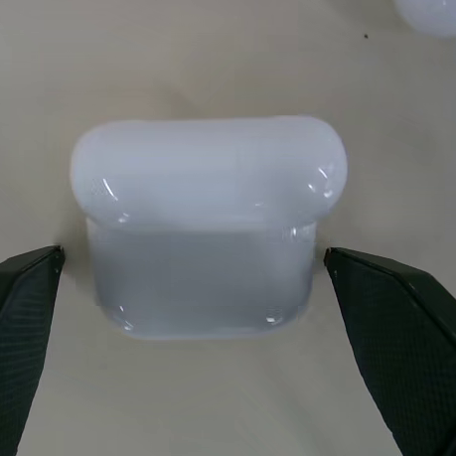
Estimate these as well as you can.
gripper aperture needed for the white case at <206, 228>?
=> 1.9 in.
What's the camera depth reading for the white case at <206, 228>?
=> 3.0 in.
